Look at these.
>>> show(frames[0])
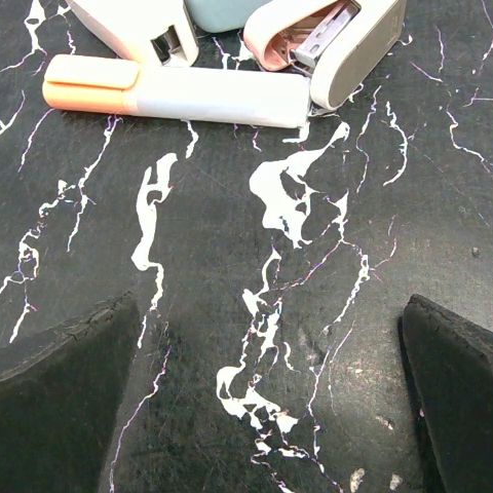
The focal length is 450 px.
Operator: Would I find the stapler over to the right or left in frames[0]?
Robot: right
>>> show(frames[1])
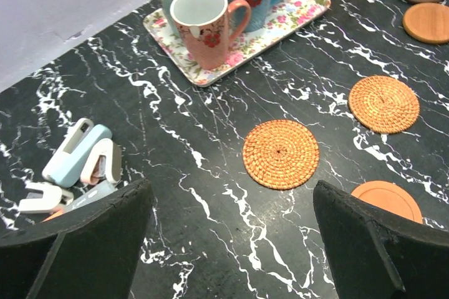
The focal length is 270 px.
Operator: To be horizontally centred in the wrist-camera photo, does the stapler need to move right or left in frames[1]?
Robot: right
